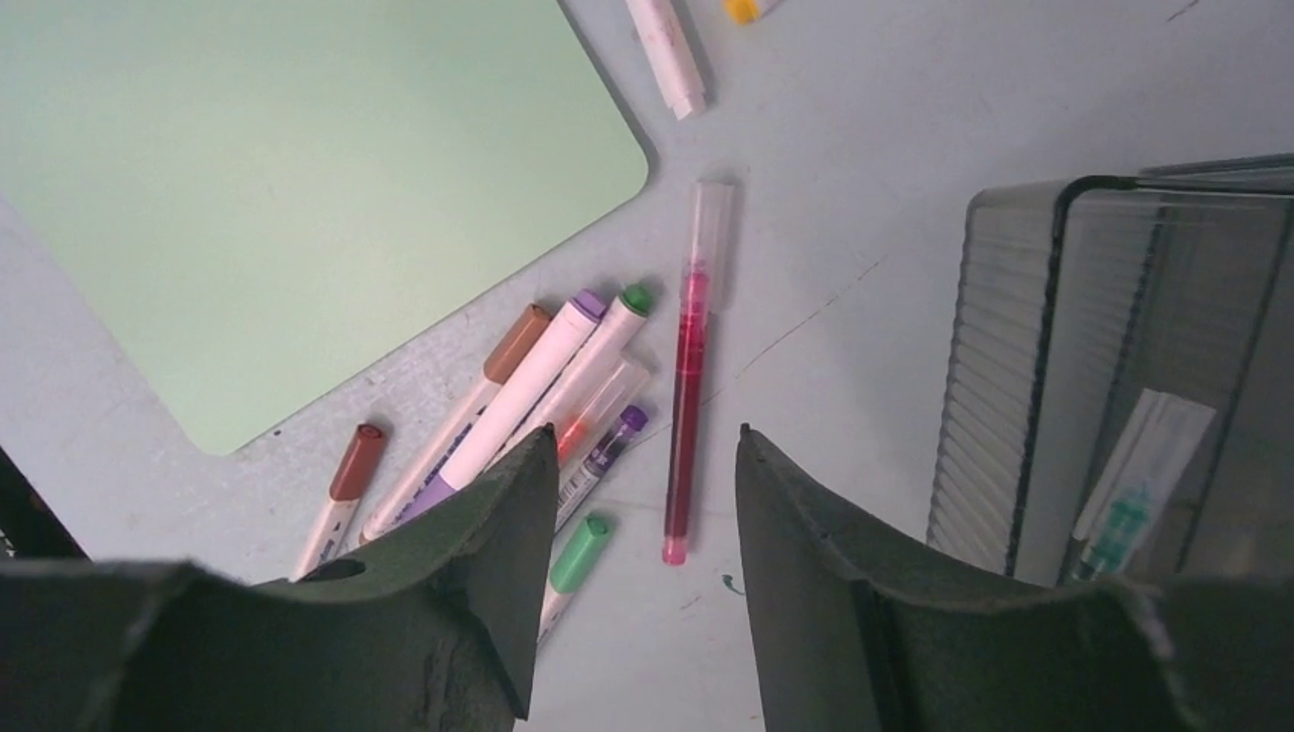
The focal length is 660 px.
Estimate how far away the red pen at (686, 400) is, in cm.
24.2
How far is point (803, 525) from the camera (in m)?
0.089
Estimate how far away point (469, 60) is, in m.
0.221
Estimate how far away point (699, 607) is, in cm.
26.3
